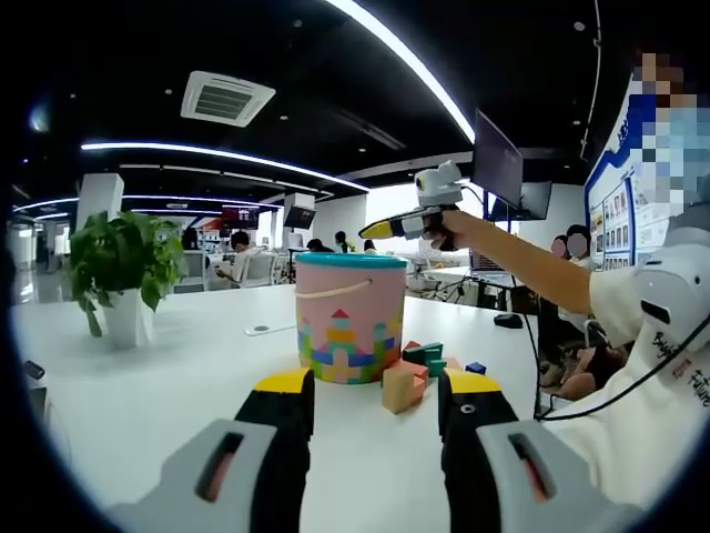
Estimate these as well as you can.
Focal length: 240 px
Query: Depth of the spot at (529, 393) from the viewer, in centimeters?
Result: 28 cm
Query: Which is farther out, the spot at (298, 180) or the spot at (231, 241)?
Result: the spot at (298, 180)
Query: How far do you reckon the spot at (231, 241) is from the spot at (298, 180), in centimeters?
Result: 383 cm
Query: quick q: the spot at (365, 183) farther from cam than the spot at (426, 394)? Write 1 for yes and 0 for no.
Result: 1
Query: Find the depth of the spot at (192, 235). Use centimeters.
Result: 218 cm
Query: How far is the spot at (275, 425) from where the picture was taken, in centimeters?
Result: 6 cm
